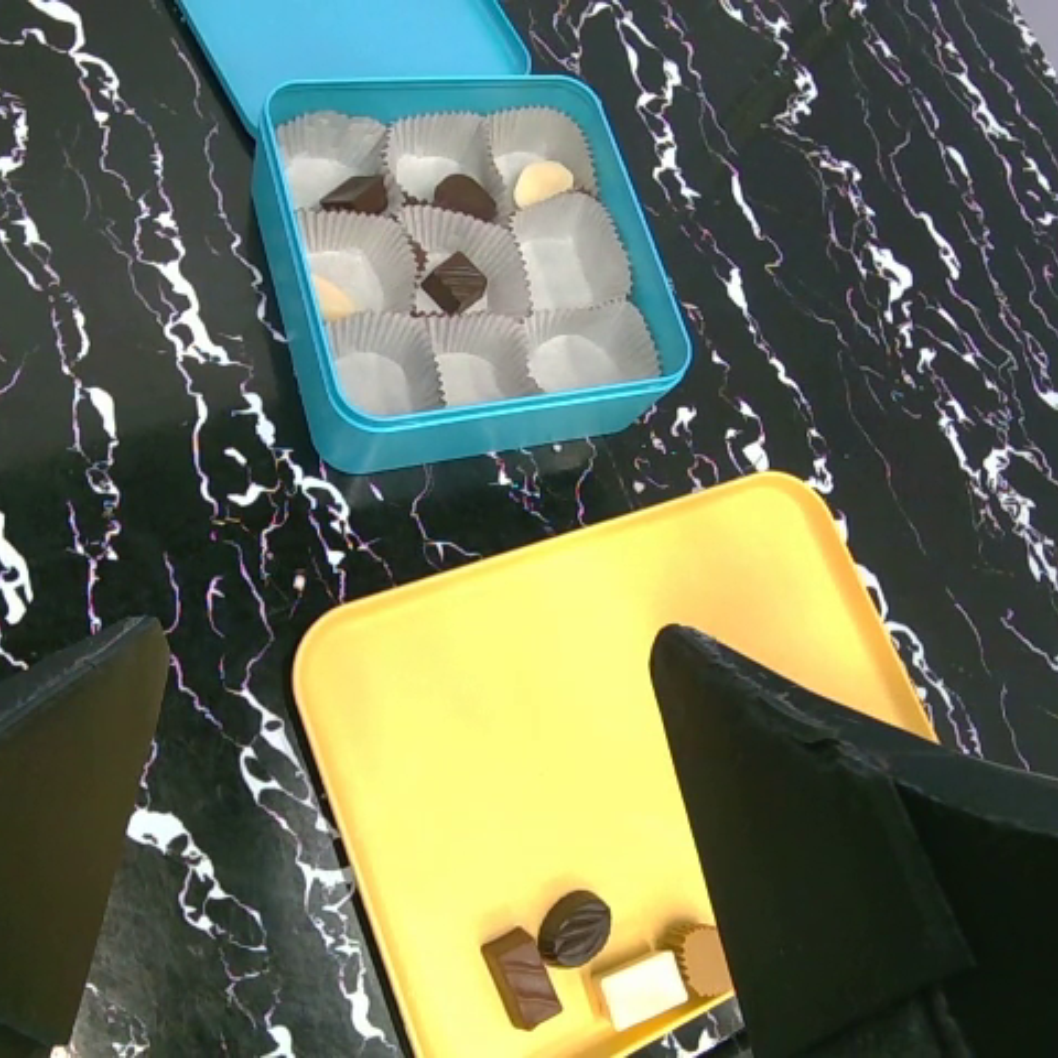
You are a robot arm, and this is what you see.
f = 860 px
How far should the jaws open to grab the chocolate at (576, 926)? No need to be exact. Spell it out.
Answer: Three centimetres
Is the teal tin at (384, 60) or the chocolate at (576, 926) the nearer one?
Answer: The chocolate
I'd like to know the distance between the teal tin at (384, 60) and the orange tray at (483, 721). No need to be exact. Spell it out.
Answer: Thirty-eight centimetres
